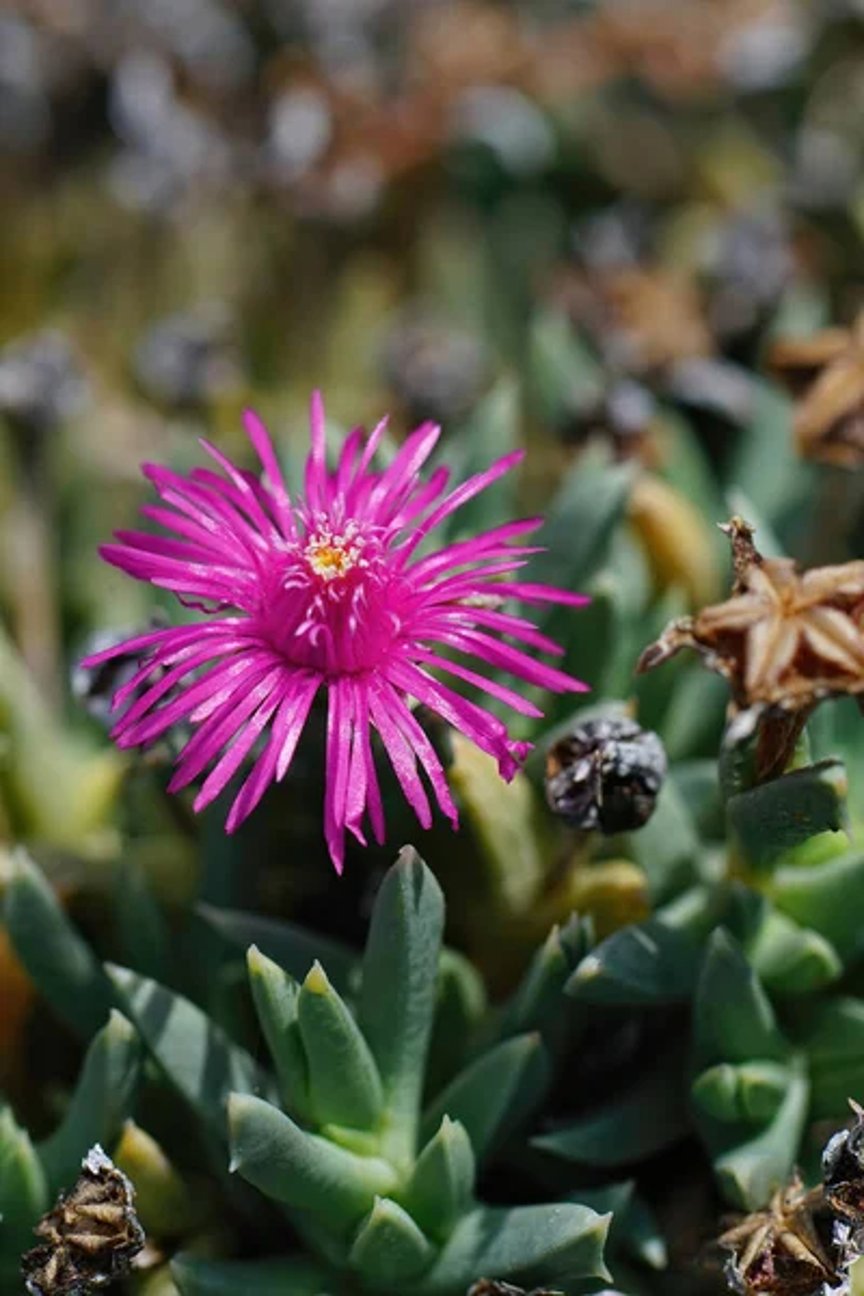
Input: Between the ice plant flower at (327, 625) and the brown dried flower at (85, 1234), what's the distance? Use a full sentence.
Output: The distance of the ice plant flower at (327, 625) from the brown dried flower at (85, 1234) is about 5.3 cm.
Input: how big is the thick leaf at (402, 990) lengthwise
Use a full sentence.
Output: The overall length of the thick leaf at (402, 990) works out to 2.5 cm.
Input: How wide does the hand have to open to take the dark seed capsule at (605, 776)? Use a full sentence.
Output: Edge to edge, the dark seed capsule at (605, 776) spans 1.0 cm.
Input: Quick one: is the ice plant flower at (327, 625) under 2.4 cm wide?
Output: no
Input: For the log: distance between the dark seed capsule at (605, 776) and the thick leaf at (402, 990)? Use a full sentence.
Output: In the real scene, the dark seed capsule at (605, 776) and the thick leaf at (402, 990) are separated by 2.6 cm, point to point.
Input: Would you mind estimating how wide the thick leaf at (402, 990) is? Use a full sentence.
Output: The thick leaf at (402, 990) is approximately 0.6 cm in width.
